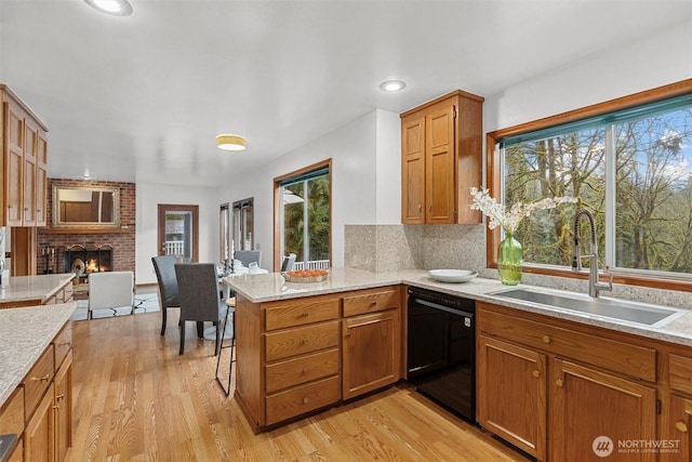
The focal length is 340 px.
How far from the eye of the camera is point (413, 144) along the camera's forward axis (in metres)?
3.15

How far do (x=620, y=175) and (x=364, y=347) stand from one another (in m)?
2.08

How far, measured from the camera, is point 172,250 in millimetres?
8742

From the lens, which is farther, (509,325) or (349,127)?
(349,127)

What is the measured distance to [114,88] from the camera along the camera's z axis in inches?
103

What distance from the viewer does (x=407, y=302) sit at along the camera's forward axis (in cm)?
276

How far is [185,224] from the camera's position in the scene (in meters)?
8.92

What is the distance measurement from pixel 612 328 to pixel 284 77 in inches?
95.6

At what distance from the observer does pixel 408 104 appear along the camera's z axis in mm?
3045

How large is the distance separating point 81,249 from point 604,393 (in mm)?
9223

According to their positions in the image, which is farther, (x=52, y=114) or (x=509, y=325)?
(x=52, y=114)

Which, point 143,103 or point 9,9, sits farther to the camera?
point 143,103

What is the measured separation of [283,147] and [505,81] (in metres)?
2.85

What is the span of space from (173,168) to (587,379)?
648 cm

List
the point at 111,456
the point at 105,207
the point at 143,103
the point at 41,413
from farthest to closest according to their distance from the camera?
the point at 105,207
the point at 143,103
the point at 111,456
the point at 41,413

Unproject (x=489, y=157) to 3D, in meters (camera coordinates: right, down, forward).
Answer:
(1.19, -0.61, 2.86)

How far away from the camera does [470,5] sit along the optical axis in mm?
1694

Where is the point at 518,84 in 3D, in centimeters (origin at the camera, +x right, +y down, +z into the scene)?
(132, -112, 264)

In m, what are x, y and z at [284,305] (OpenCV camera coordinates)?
(-0.40, 0.48, 2.23)

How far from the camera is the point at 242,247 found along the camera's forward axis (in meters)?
7.20

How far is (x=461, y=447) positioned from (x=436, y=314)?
2.67ft

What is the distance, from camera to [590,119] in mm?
2299

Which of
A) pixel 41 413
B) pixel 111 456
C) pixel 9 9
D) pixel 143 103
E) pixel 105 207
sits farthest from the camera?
pixel 105 207
